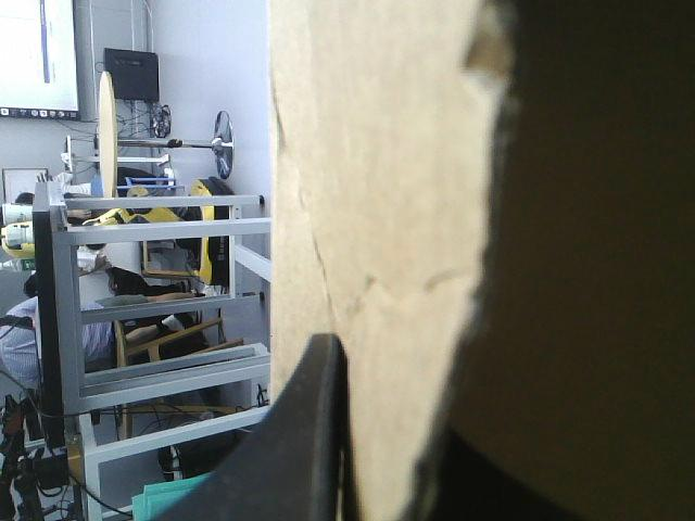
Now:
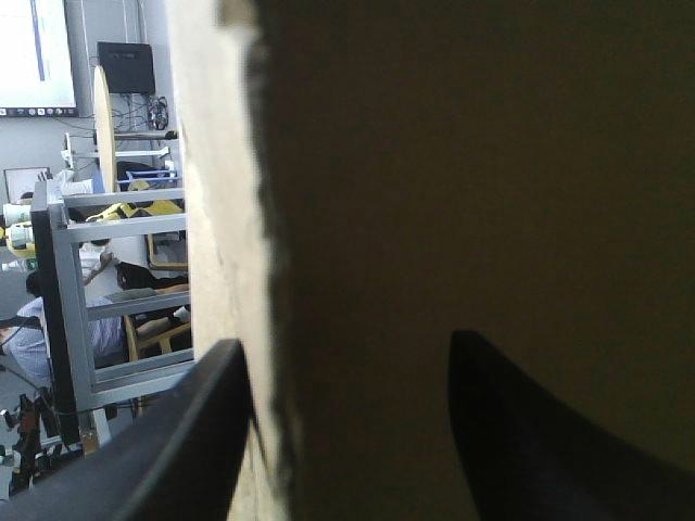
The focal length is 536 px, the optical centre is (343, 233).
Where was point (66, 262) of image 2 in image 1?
[64, 264]
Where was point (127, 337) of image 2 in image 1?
[116, 342]
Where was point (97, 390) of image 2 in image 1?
[85, 394]
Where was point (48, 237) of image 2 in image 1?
[48, 238]
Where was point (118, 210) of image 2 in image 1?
[116, 215]
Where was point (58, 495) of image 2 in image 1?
on the gripper
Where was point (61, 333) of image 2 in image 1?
[54, 335]
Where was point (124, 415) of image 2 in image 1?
[107, 421]
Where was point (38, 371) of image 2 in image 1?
[24, 373]
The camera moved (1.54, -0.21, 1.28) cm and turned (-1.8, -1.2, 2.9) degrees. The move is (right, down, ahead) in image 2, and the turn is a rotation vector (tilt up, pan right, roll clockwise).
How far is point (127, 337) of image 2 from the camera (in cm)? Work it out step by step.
Same point in image 1: (116, 342)
Lens distortion: small
With the camera's turn undone = (116, 342) rotated by (1.8, 1.2, -2.9) degrees = (136, 335)
Disparity in x = 136 - 127 = 9 px, too small to triangulate
Estimated depth ≈ 126.0 cm
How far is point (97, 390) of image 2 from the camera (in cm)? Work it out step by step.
Same point in image 1: (85, 394)
Lens distortion: small
With the camera's turn undone = (85, 394) rotated by (1.8, 1.2, -2.9) degrees = (109, 387)
Disparity in x = 109 - 97 = 12 px
Pixels from centre = 109 - 343 = -234 px
Depth = (focal length · move right - pixels from centre · move ahead) / disparity = (536 · 1.54 - (-234) · 1.28) / 12 = (825.44 - (-299.52)) / 12 = 1124.96 / 12 = 93.7 cm
